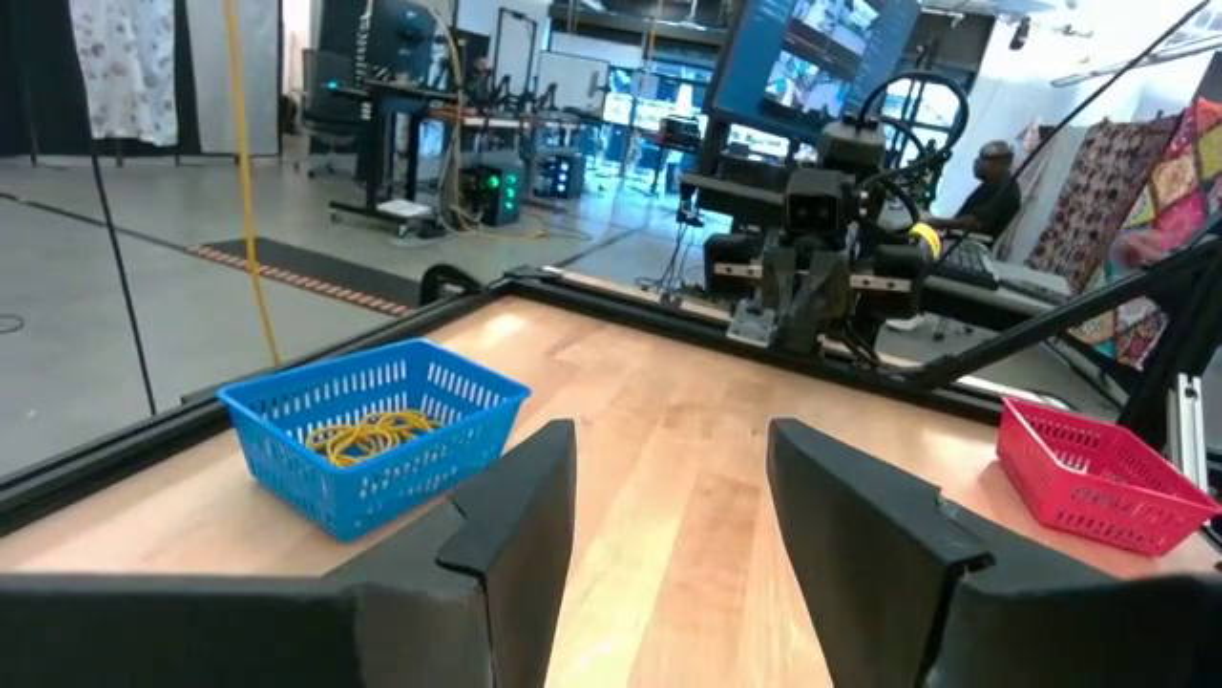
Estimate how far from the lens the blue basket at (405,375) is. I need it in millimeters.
454
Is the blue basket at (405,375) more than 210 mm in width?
No.
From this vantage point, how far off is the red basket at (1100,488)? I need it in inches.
17.9
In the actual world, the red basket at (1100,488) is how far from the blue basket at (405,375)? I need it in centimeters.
52.2
